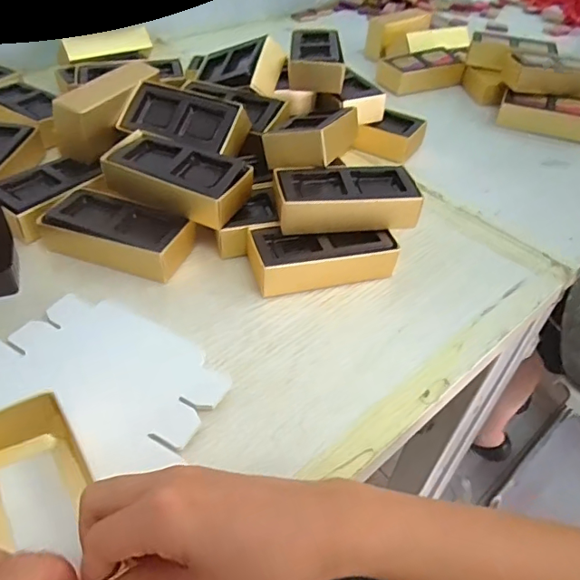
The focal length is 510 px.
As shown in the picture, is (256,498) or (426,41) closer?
(256,498)

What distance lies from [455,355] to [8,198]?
39.0 centimetres

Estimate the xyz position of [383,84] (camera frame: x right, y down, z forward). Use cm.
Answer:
(13.2, -28.8, 71.7)

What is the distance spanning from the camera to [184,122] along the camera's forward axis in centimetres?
46.9

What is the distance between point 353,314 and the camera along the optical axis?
0.400 m

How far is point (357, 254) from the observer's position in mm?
414

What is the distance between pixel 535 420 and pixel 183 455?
3.492 ft

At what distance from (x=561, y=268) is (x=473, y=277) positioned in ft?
0.281

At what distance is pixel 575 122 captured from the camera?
0.615 meters

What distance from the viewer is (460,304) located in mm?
415

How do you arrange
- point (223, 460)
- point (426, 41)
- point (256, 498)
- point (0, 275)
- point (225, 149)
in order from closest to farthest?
point (256, 498), point (223, 460), point (0, 275), point (225, 149), point (426, 41)

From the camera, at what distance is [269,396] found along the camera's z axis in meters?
0.342

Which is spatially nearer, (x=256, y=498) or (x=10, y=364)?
(x=256, y=498)

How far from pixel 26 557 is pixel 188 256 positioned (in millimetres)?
266

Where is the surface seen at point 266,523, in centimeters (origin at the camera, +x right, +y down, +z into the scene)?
(-1.0, 10.0, 21.9)

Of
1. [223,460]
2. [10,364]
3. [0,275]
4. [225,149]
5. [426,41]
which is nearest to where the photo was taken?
[223,460]

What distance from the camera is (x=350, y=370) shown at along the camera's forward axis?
0.364m

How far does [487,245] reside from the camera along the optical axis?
473 millimetres

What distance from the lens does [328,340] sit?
1.251 feet

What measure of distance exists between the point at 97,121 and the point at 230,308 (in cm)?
21.9

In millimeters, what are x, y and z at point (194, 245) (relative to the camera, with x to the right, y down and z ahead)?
(-84, -39, 448)

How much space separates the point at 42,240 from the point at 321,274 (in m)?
0.243

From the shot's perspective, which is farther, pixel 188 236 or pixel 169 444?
pixel 188 236
